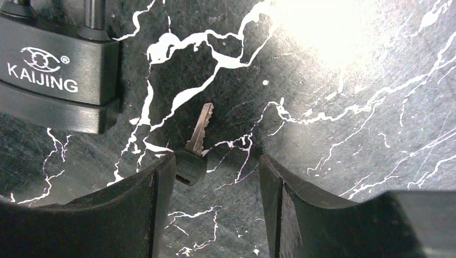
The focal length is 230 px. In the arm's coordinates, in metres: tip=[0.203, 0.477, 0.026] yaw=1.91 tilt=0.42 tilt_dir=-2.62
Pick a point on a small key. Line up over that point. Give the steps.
Small key: pixel (192, 162)
Going straight down, the gripper lands at: (217, 154)
Gap right in the image ≈ -0.013 m
Gap up in the image ≈ 0.002 m
Image right, in the arm's axes = (cos(yaw), sin(yaw)) = (cos(1.91), sin(1.91)) = (-0.333, 0.943)
Image up, in the arm's axes = (-sin(yaw), cos(yaw)) = (-0.943, -0.333)
Move = gap right × image right + gap up × image up = -0.013 × (-0.333, 0.943) + 0.002 × (-0.943, -0.333) = (0.002, -0.013) m
New position = tip + move = (0.203, 0.477) + (0.002, -0.013) = (0.205, 0.464) m
Distance to move = √(0.002² + (-0.013)²) = 0.013 m
Lined up before moving (within 0.02 m)? 0.013 < 0.02, so yes
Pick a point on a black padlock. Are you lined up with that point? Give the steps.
Black padlock: pixel (59, 56)
Going straight down, the gripper lands at: (217, 154)
Gap right in the image ≈ -0.066 m
Gap up in the image ≈ 0.067 m
Image right, in the arm's axes = (cos(yaw), sin(yaw)) = (cos(1.91), sin(1.91)) = (-0.333, 0.943)
Image up, in the arm's axes = (-sin(yaw), cos(yaw)) = (-0.943, -0.333)
Move = gap right × image right + gap up × image up = -0.066 × (-0.333, 0.943) + 0.067 × (-0.943, -0.333) = (-0.041, -0.085) m
New position = tip + move = (0.203, 0.477) + (-0.041, -0.085) = (0.162, 0.392) m
Distance to move = √((-0.041)² + (-0.085)²) = 0.094 m
Lined up (within 0.02 m)? 0.094 ≥ 0.02, so no
